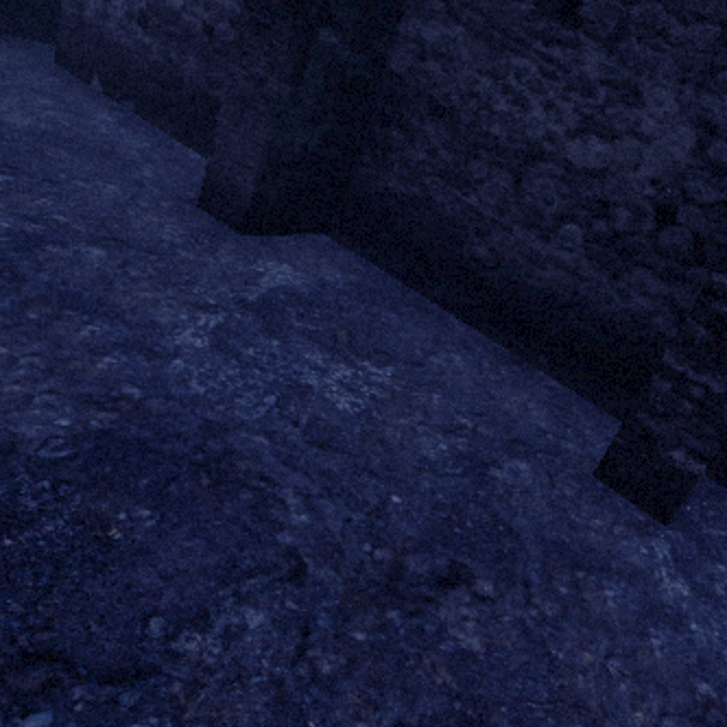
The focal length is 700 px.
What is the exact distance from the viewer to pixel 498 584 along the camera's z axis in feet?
11.3

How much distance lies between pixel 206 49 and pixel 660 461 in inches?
251

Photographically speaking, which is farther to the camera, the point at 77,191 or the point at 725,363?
the point at 77,191

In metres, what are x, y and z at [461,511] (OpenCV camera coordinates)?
(0.58, 0.85, 3.89)

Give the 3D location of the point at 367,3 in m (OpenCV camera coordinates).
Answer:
(0.08, -3.03, 6.10)

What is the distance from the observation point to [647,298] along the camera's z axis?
544 cm

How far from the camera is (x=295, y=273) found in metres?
6.14

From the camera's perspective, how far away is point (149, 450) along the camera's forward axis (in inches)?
139

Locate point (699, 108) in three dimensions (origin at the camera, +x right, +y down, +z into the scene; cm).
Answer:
(251, -188, 499)

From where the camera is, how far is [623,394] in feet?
18.7

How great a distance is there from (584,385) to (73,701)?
4652mm

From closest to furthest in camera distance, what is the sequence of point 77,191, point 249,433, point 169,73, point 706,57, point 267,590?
1. point 267,590
2. point 249,433
3. point 706,57
4. point 77,191
5. point 169,73

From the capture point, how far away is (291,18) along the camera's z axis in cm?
567

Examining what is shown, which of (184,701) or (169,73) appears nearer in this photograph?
(184,701)

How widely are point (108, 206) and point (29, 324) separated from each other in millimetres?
2145

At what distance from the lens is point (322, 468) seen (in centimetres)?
384

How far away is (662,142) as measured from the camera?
5187mm

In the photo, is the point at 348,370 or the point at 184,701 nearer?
the point at 184,701

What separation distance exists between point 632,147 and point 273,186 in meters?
3.08

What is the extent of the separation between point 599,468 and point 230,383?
100 inches

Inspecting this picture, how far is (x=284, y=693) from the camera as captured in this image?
2.57m

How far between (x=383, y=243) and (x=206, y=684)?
5.03 m

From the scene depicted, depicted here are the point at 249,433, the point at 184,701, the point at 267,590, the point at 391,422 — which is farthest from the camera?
the point at 391,422
